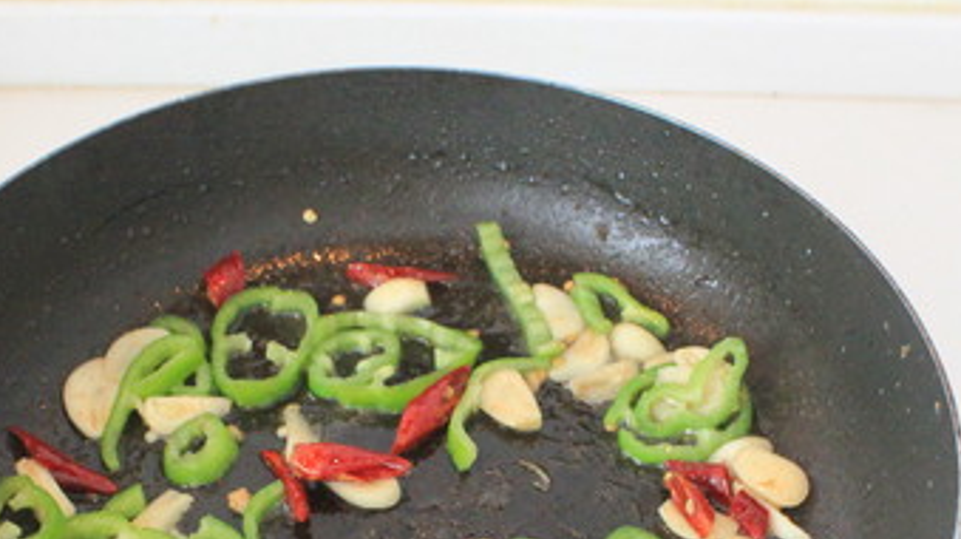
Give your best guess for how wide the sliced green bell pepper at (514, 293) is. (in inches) Approx. 0.3 inches
